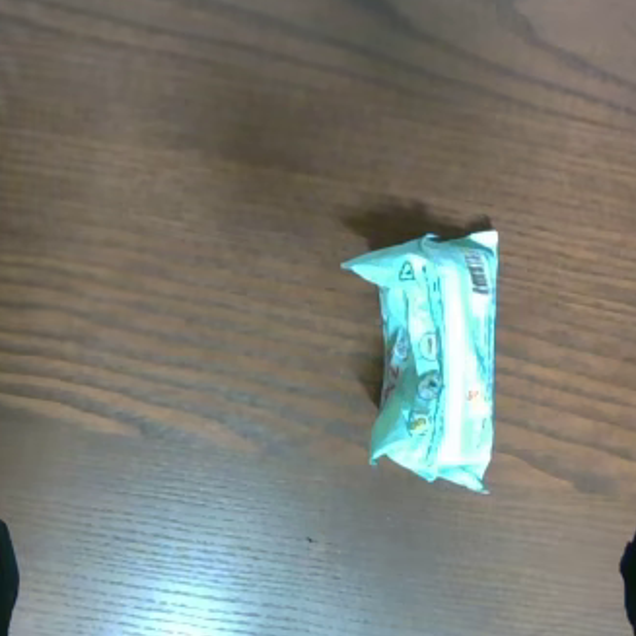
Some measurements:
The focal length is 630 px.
### How much do the fingers need to go left or right to get in line with the small teal pack at [432, 275], in meters? Roughly is fine.
Right: 0.05 m.

### At what distance from the camera does the small teal pack at [432, 275] appear, in meters? Roughly is fine.
0.28 m.

